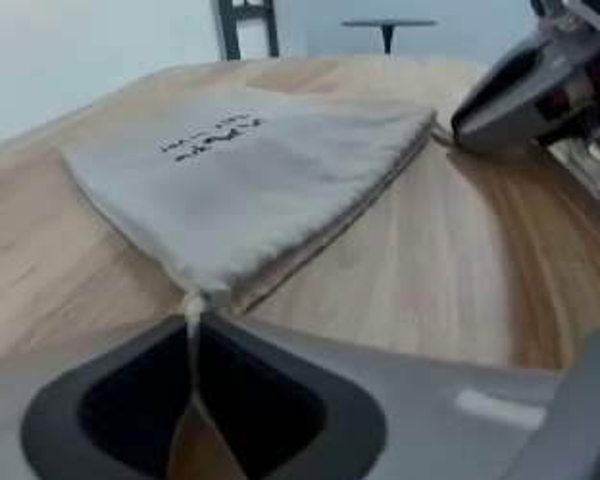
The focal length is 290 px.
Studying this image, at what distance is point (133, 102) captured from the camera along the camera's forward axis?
398mm

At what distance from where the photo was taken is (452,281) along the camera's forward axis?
138mm

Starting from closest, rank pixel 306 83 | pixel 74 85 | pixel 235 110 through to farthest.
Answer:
pixel 235 110 → pixel 306 83 → pixel 74 85

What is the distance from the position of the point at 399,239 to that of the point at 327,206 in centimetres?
4.0

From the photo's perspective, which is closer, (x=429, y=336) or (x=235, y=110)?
(x=429, y=336)

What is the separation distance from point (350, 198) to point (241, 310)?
0.085 metres

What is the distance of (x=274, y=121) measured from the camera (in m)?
0.231

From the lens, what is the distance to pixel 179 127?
22.7cm

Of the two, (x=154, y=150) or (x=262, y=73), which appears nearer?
(x=154, y=150)

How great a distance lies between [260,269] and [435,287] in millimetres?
79

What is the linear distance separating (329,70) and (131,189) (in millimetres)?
450

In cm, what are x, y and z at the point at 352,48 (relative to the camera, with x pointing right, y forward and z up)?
(67.9, 273.3, 193.4)

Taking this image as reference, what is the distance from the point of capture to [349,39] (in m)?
2.677

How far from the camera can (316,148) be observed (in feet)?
0.654

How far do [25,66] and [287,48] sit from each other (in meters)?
2.213

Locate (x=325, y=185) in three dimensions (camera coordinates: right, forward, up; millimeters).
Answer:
(16, 172, 31)

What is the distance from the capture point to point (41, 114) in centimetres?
58.4

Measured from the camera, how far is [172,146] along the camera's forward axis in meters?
0.198

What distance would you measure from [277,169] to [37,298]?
15.9 cm

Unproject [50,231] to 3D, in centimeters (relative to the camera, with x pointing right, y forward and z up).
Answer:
(-16.6, 14.9, -0.2)

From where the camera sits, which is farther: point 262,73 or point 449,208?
point 262,73

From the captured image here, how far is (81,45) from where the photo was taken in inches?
25.14

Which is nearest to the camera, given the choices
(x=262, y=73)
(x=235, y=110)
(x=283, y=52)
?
(x=235, y=110)
